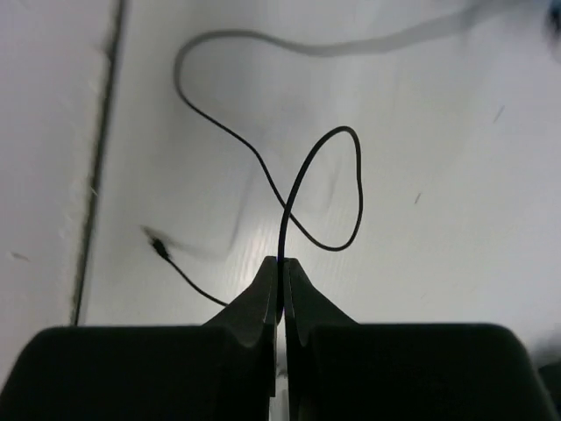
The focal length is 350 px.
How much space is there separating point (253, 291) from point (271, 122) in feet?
0.61

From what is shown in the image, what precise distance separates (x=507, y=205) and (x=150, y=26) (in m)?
0.32

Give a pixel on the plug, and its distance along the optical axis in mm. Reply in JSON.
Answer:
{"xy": [159, 248], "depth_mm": 273}

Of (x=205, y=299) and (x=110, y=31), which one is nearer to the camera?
(x=110, y=31)

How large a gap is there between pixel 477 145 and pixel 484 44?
0.258 ft

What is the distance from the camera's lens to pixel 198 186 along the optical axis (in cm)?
26.7

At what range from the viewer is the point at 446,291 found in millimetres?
310

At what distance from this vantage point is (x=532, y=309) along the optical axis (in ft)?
1.06

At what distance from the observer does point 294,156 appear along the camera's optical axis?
0.888 feet

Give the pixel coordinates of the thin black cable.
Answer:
(264, 167)

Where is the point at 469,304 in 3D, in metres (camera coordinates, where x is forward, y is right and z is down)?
(0.316, 0.168, 0.083)

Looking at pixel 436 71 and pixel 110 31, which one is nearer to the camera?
pixel 110 31

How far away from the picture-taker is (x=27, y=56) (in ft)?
0.77

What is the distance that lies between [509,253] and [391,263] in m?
0.11

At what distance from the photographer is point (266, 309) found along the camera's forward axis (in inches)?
3.47

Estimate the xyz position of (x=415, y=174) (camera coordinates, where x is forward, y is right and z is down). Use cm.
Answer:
(28.5, 10.7, -3.3)

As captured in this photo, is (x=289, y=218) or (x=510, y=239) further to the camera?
(x=510, y=239)

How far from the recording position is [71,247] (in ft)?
0.86

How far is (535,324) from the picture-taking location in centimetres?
32.8
